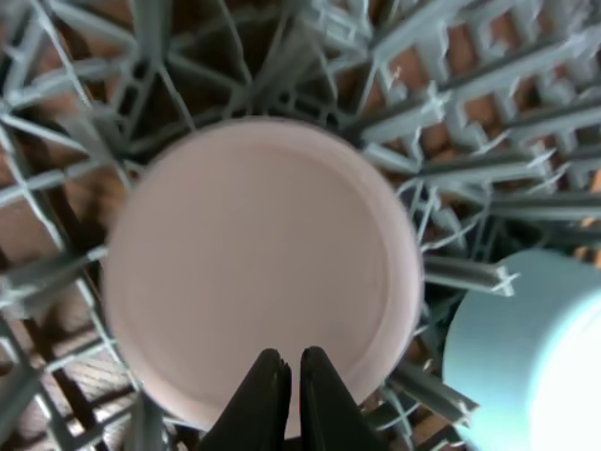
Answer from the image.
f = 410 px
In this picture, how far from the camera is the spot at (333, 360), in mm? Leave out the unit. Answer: 137
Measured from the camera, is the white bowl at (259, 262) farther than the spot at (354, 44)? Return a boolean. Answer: false
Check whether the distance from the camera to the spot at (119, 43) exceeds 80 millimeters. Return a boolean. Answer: true
